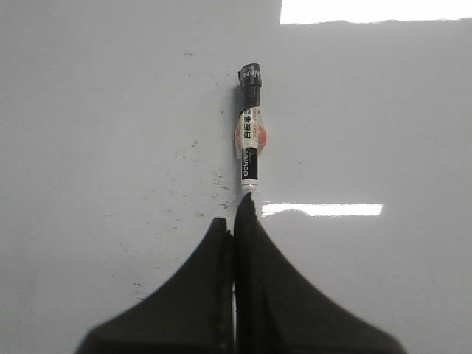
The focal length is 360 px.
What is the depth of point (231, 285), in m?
0.103
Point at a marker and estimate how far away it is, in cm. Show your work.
Position in the image: (249, 128)
Opposite edges: (250, 64), (250, 190)
Span in pixels = 190 − 64 = 126 px
Real span ≈ 11.5 cm
Depth = focal length × real span / span in pixels = 360 × 11.5 / 126 = 32.9 cm
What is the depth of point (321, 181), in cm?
33.6
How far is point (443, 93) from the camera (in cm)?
35.1
